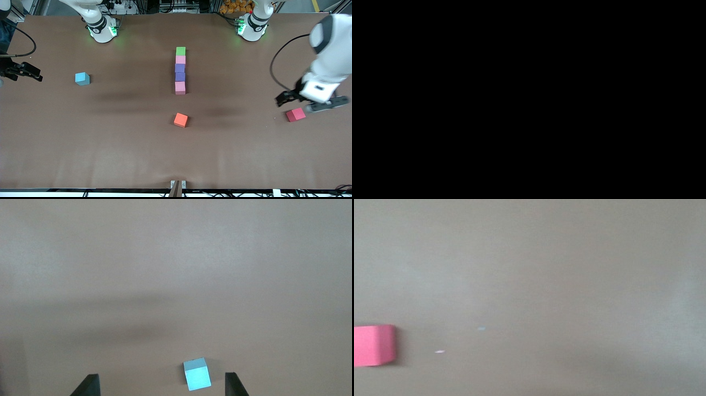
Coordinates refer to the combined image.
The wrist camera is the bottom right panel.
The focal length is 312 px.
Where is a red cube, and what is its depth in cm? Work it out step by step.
Position in the image: (366, 345)
Endpoints: (365, 326), (367, 366)
Apparent size = √((367 − 365)² + (366 − 326)²) = 40 px
Real size ≈ 6.1 cm
Depth = focal length × real size ÷ apparent size = 312 × 6.1 ÷ 40 = 47.6 cm
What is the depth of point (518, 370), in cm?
51.6
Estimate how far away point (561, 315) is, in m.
0.513
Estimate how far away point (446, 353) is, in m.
0.518
